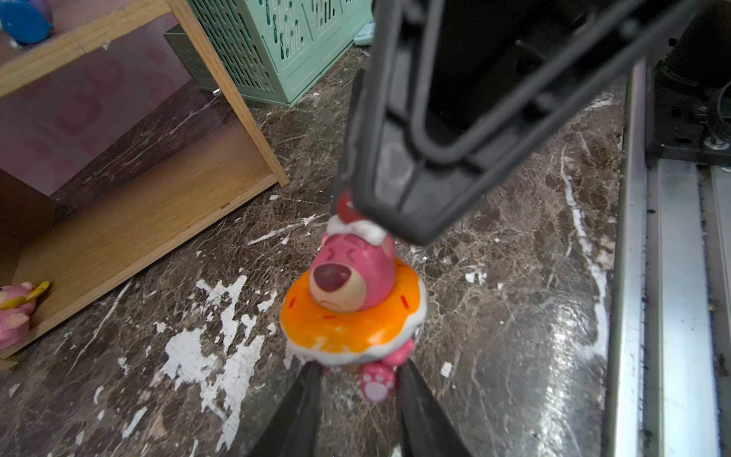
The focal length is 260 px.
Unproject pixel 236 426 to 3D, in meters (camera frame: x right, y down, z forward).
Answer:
(-0.084, 0.130, 0.178)

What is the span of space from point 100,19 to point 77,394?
272 mm

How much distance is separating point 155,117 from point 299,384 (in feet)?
1.924

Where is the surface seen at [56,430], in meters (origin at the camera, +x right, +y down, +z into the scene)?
(-0.242, 0.153, 0.205)

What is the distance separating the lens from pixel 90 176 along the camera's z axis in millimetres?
417

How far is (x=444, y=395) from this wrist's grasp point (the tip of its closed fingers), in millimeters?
99

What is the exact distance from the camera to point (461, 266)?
0.663 ft

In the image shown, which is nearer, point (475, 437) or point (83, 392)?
point (475, 437)

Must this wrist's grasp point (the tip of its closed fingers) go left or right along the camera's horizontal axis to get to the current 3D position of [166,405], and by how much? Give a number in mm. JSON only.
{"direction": "left", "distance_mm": 146}

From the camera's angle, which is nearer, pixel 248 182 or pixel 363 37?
pixel 248 182

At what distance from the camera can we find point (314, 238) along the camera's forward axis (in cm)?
24.8

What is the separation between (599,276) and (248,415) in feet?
0.857

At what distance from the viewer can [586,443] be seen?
0.137 meters

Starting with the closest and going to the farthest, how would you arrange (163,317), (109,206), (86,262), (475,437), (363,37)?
(475,437), (163,317), (86,262), (109,206), (363,37)

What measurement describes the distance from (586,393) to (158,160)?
53.5 cm

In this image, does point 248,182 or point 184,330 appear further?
point 248,182

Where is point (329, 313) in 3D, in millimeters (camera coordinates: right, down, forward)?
(-9, 27, 86)

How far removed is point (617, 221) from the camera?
0.194 m

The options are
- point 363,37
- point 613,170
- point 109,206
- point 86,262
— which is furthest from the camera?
point 363,37

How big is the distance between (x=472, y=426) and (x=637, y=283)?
0.142m

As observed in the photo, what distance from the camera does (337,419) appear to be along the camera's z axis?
0.548 feet

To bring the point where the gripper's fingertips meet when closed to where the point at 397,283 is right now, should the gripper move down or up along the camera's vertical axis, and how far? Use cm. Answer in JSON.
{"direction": "up", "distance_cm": 3.2}

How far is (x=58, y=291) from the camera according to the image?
0.259 m

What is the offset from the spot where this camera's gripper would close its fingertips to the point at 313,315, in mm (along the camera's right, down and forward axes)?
(-15, -23, -9)

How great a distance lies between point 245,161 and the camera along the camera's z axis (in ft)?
0.995

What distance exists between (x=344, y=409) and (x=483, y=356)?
0.318 feet

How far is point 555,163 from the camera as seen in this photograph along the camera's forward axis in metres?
0.232
